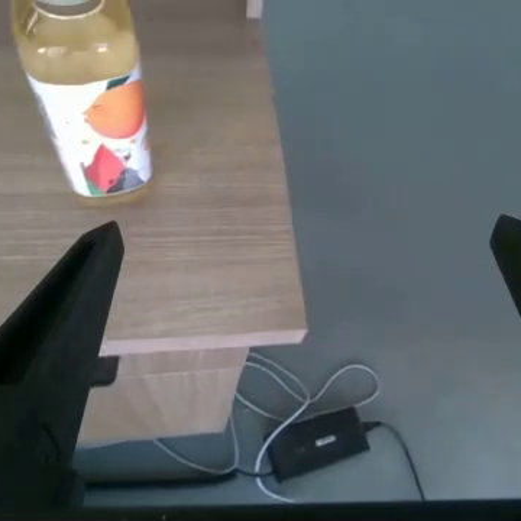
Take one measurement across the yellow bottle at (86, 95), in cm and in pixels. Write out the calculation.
True span ~ 5.5 cm
Edge pixels: (38, 101), (141, 89)
Span in the image = sqrt((141 - 38)**2 + (101 - 89)**2) = 104 px
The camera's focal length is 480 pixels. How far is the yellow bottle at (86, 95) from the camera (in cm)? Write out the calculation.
Depth = focal length * true span / span in the image = 480 * 5.5 / 104 = 25.4 cm
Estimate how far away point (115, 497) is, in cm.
89.6
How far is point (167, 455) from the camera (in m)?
0.943
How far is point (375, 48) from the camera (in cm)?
167.6
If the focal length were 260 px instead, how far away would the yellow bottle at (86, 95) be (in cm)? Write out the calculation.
Depth = focal length * true span / span in the image = 260 * 5.5 / 104 = 13.8 cm
